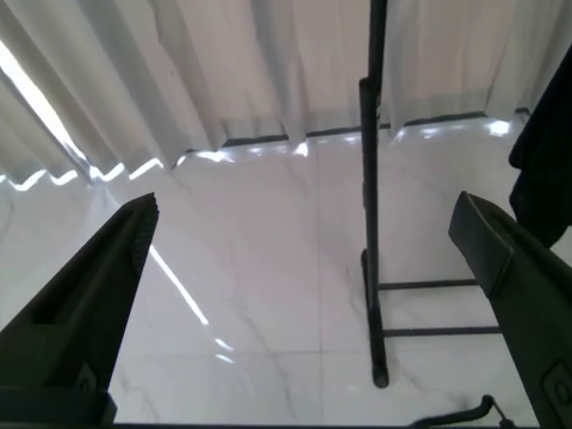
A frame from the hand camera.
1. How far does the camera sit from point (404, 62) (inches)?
53.1 in
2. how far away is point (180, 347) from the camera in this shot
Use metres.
1.132 m
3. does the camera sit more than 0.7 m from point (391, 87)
Yes
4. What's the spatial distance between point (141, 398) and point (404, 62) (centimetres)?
134.0 cm
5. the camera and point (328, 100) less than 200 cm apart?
Yes
